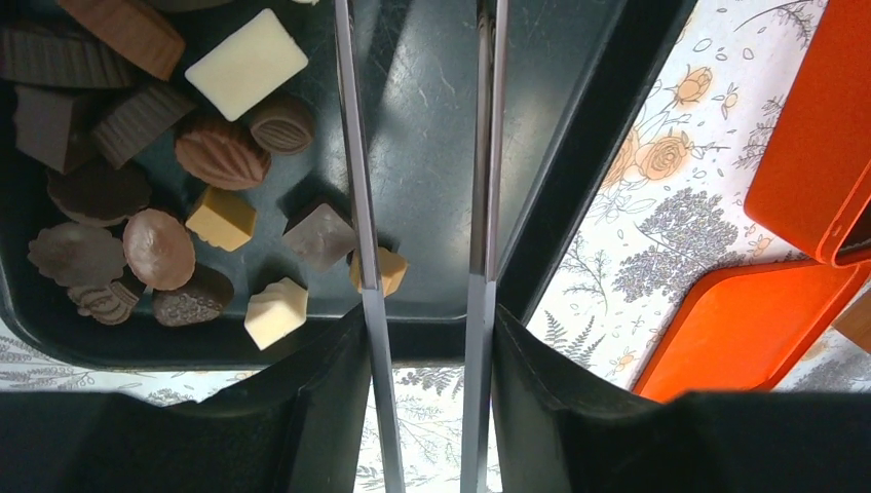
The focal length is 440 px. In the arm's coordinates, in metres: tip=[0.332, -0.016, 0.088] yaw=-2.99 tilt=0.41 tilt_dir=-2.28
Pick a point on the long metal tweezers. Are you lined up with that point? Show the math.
Long metal tweezers: pixel (364, 221)
Spot straight below the gripper: (380, 199)
Offset right in the image ≈ -0.019 m
Offset up in the image ≈ 0.035 m (as if seen from straight overhead; perspective puts the point's pixel below the landing spot)
Image right, in the arm's axes = (cos(yaw), sin(yaw)) = (cos(-2.99), sin(-2.99)) = (-0.989, -0.151)
Image up, in the arm's axes = (-sin(yaw), cos(yaw)) = (0.151, -0.989)
Move = offset right · image right + offset up · image up = -0.019 · (-0.989, -0.151) + 0.035 · (0.151, -0.989) = (0.024, -0.032) m
New position = tip + move = (0.332, -0.016) + (0.024, -0.032) = (0.356, -0.048) m
Length of the move = √(0.024² + (-0.032)²) = 0.040 m
Lined up (within 0.02 m)? 0.040 ≥ 0.02, so no
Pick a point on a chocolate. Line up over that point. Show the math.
Chocolate: pixel (77, 254)
Spot straight below the gripper: (380, 199)
Offset right in the image ≈ -0.122 m
Offset up in the image ≈ 0.003 m
Image right, in the arm's axes = (cos(yaw), sin(yaw)) = (cos(-2.99), sin(-2.99)) = (-0.989, -0.151)
Image up, in the arm's axes = (-sin(yaw), cos(yaw)) = (0.151, -0.989)
Move = offset right · image right + offset up · image up = -0.122 · (-0.989, -0.151) + 0.003 · (0.151, -0.989) = (0.121, 0.015) m
New position = tip + move = (0.332, -0.016) + (0.121, 0.015) = (0.453, -0.001) m
Length of the move = √(0.121² + 0.015²) = 0.122 m
Lined up already (within 0.02 m)? 0.122 ≥ 0.02, so no
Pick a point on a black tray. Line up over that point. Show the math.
Black tray: pixel (591, 45)
Spot straight below the gripper: (380, 199)
Offset right in the image ≈ 0.099 m
Offset up in the image ≈ 0.064 m
Image right, in the arm's axes = (cos(yaw), sin(yaw)) = (cos(-2.99), sin(-2.99)) = (-0.989, -0.151)
Image up, in the arm's axes = (-sin(yaw), cos(yaw)) = (0.151, -0.989)
Move = offset right · image right + offset up · image up = 0.099 · (-0.989, -0.151) + 0.064 · (0.151, -0.989) = (-0.088, -0.078) m
New position = tip + move = (0.332, -0.016) + (-0.088, -0.078) = (0.244, -0.094) m
Length of the move = √((-0.088)² + (-0.078)²) = 0.118 m
Lined up already (within 0.02 m)? 0.118 ≥ 0.02, so no
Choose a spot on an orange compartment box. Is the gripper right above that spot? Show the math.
Orange compartment box: pixel (808, 194)
Spot straight below the gripper: (380, 199)
Offset right in the image ≈ 0.233 m
Offset up in the image ≈ -0.012 m
Image right, in the arm's axes = (cos(yaw), sin(yaw)) = (cos(-2.99), sin(-2.99)) = (-0.989, -0.151)
Image up, in the arm's axes = (-sin(yaw), cos(yaw)) = (0.151, -0.989)
Move = offset right · image right + offset up · image up = 0.233 · (-0.989, -0.151) + (-0.012) · (0.151, -0.989) = (-0.232, -0.023) m
New position = tip + move = (0.332, -0.016) + (-0.232, -0.023) = (0.100, -0.039) m
Length of the move = √((-0.232)² + (-0.023)²) = 0.233 m
Lined up (within 0.02 m)? 0.233 ≥ 0.02, so no
